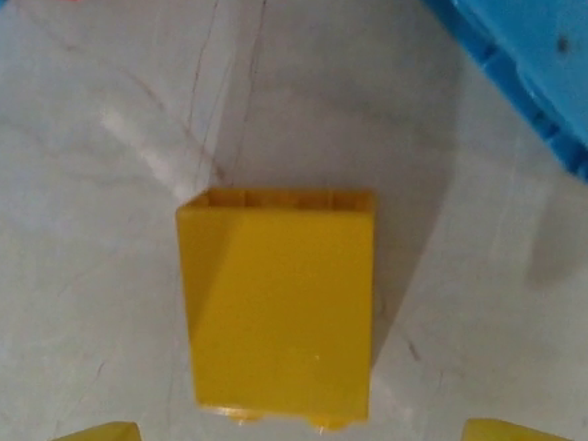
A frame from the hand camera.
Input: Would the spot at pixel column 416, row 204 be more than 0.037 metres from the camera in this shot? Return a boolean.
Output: True
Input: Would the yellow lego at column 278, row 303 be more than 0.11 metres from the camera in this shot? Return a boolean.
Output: False
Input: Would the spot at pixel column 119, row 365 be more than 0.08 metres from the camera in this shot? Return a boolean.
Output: True
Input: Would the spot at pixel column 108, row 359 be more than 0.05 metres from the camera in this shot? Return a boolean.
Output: True
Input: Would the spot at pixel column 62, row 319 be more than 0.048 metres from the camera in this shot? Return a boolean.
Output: True
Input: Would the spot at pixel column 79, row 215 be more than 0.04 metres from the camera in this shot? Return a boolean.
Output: True
